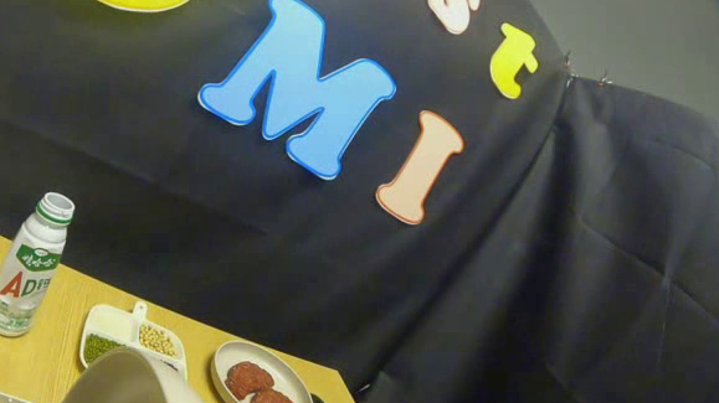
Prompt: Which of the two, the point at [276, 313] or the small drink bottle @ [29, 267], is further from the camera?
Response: The point at [276, 313].

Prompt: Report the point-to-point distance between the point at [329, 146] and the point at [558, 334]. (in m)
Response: Around 0.775 meters.

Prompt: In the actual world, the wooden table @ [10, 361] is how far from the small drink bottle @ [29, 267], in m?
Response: Around 0.130 meters.

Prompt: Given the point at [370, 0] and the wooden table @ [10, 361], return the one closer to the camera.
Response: The wooden table @ [10, 361].

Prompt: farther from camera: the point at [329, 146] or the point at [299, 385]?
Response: The point at [329, 146].

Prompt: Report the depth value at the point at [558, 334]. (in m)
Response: Around 0.921 meters.

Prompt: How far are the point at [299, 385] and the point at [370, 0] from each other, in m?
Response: Around 0.877 meters.

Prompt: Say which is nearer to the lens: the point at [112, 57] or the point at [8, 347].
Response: The point at [8, 347].

